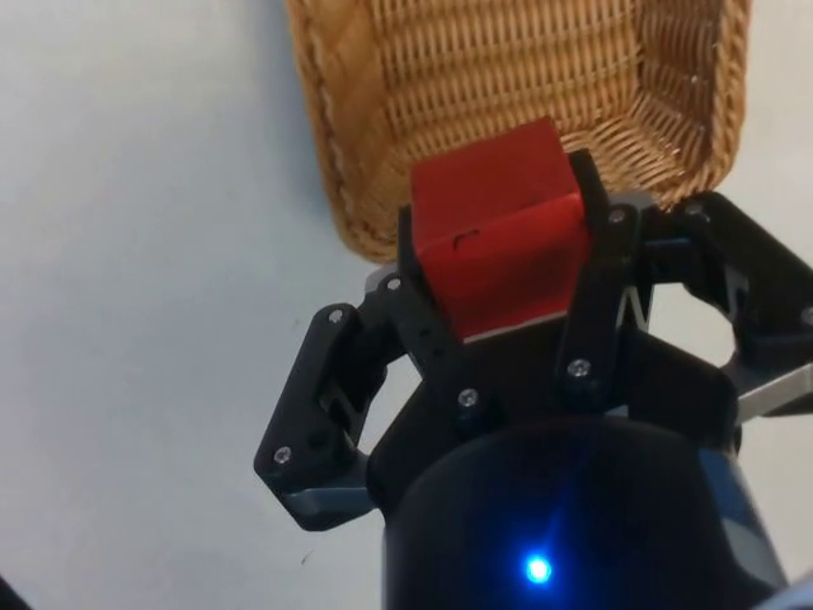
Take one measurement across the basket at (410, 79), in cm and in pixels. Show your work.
Physical size ≈ 19.3 cm
Edge pixels: (314, 130), (739, 130)
Size in the image = 739 - 314 = 425 px
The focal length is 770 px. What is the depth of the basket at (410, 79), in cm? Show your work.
Depth = focal length · physical size / size in the image = 770 · 19.3 / 425 = 35.0 cm
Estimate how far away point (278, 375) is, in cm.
51.1
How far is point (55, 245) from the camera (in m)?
0.435
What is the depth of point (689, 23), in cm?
34.6
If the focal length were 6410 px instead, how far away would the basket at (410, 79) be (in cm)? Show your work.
Depth = focal length · physical size / size in the image = 6410 · 19.3 / 425 = 291.1 cm
